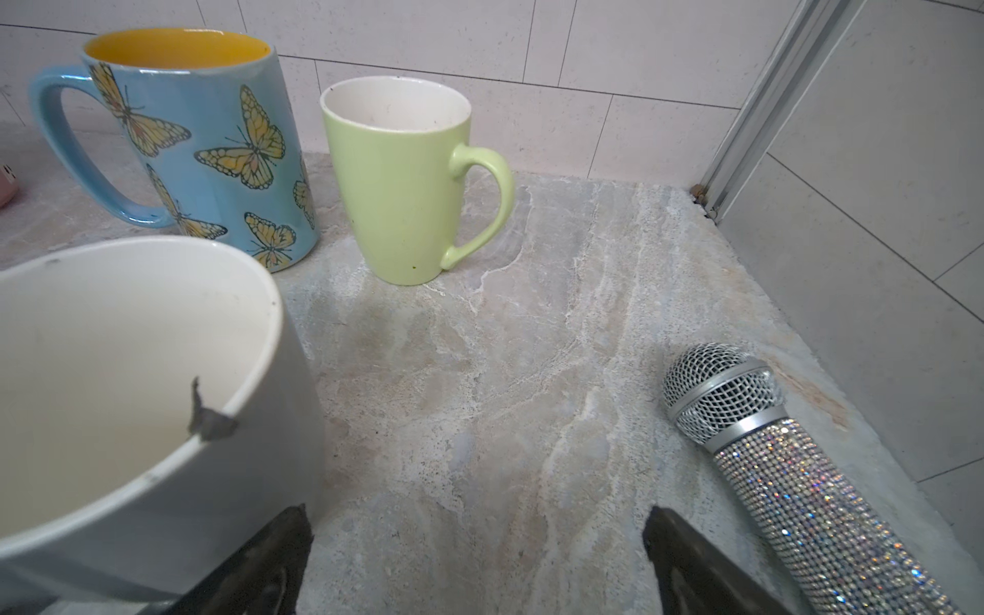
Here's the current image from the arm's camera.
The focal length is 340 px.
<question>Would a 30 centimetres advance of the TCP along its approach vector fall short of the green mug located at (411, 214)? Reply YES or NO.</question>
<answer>NO</answer>
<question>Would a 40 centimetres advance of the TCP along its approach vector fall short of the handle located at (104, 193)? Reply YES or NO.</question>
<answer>NO</answer>
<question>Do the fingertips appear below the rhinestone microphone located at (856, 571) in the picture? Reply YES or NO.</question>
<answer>NO</answer>
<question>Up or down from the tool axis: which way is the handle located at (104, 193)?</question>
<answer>up</answer>
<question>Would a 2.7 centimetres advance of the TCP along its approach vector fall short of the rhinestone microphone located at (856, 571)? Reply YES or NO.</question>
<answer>NO</answer>
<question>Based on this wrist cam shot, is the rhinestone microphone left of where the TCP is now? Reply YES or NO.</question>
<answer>NO</answer>
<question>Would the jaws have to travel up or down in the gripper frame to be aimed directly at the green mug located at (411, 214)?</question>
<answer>up</answer>
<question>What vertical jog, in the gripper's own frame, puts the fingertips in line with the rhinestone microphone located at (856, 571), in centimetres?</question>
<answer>down by 4.5 centimetres</answer>
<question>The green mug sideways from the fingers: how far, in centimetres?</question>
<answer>left by 4.1 centimetres</answer>
